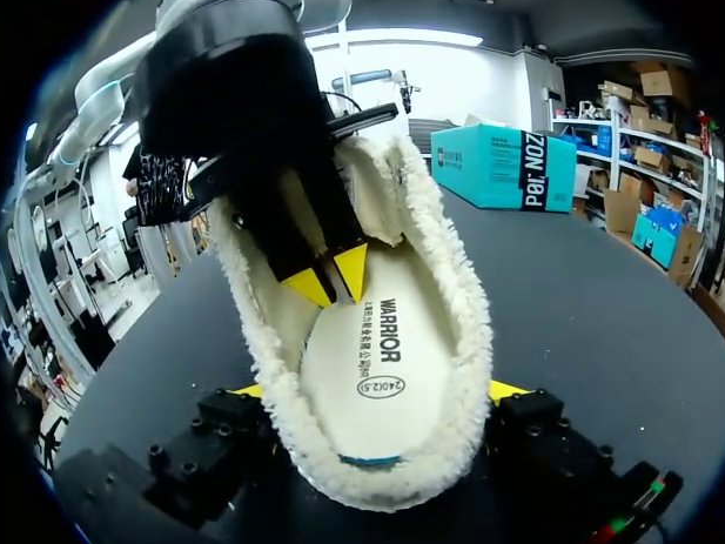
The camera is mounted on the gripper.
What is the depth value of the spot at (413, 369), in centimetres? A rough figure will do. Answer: It's about 8 centimetres away.
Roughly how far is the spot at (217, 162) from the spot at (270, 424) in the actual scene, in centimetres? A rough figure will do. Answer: Best guess: 11 centimetres.
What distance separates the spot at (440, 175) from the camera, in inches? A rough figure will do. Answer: Looks like 23 inches.
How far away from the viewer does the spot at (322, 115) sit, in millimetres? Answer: Somewhere near 98 millimetres.
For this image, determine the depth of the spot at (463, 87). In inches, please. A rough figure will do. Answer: It's roughly 97 inches from the lens.
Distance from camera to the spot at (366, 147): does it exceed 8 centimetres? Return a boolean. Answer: True
